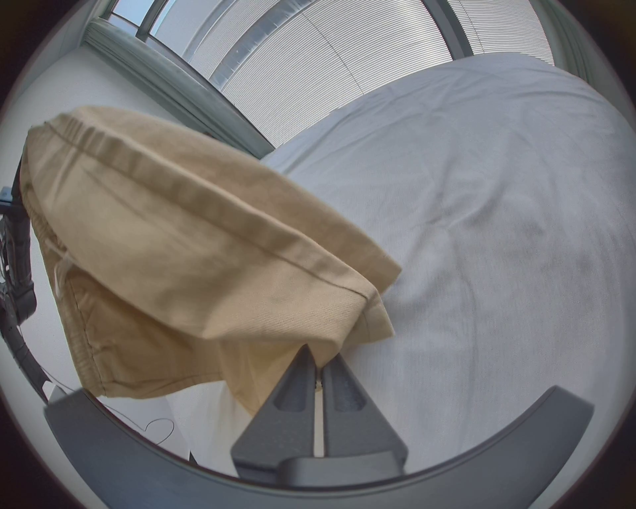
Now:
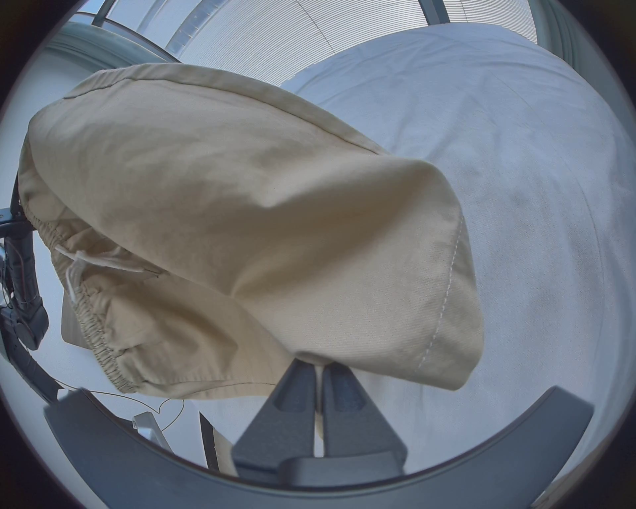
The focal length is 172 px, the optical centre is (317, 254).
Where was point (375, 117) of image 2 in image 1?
[414, 158]
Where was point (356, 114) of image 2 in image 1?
[393, 155]
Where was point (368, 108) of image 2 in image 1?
[406, 149]
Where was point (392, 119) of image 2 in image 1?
[434, 161]
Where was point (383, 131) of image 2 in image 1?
[425, 175]
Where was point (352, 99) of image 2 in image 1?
[387, 139]
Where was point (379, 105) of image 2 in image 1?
[418, 145]
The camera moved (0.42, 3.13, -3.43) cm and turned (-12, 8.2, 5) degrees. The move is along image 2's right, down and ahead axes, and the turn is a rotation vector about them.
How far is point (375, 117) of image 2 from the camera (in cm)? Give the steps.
In image 1: (414, 158)
Lens distortion: too large to triangulate
Estimated depth ≈ 23.0 cm
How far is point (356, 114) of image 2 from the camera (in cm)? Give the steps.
In image 1: (393, 155)
Lens distortion: too large to triangulate
Estimated depth ≈ 25.6 cm
